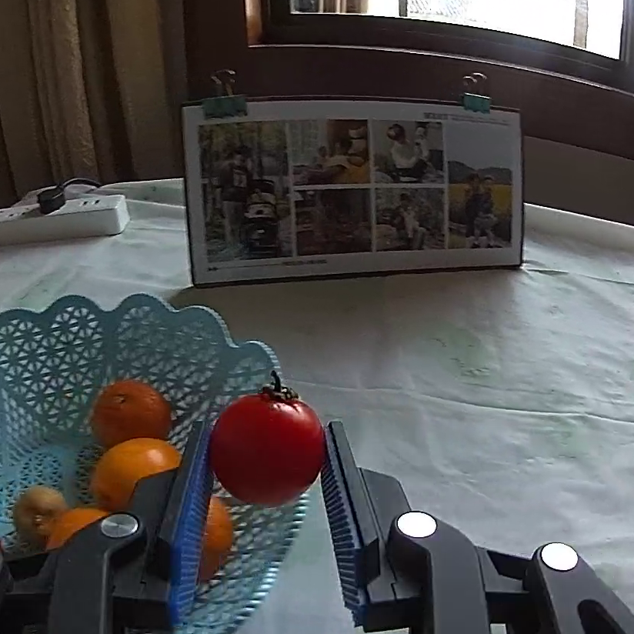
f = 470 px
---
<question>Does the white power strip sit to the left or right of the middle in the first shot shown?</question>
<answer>left</answer>
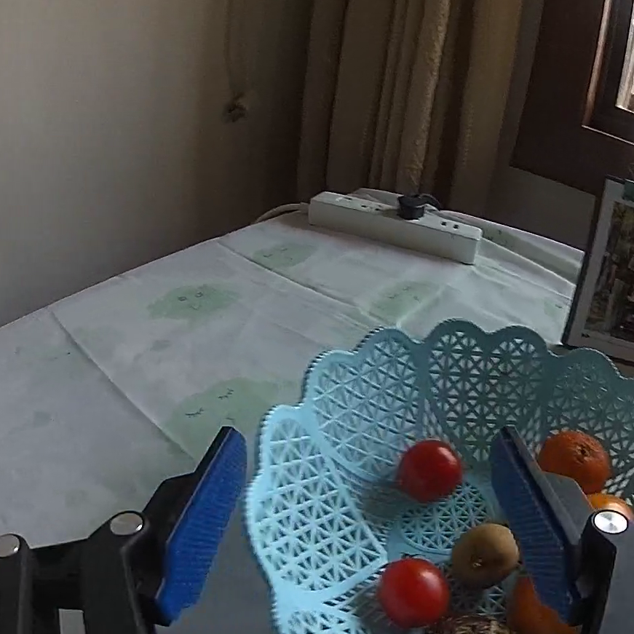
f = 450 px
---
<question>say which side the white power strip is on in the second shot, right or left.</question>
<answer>right</answer>
